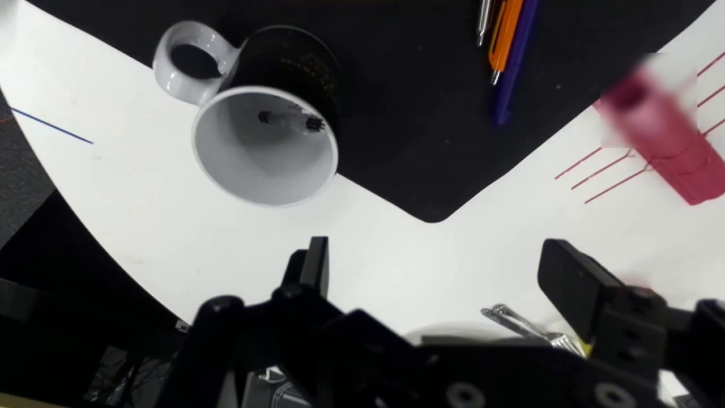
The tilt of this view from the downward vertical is 43 deg.
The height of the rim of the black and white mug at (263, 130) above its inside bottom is 9 centimetres.
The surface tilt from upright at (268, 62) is 1 deg.
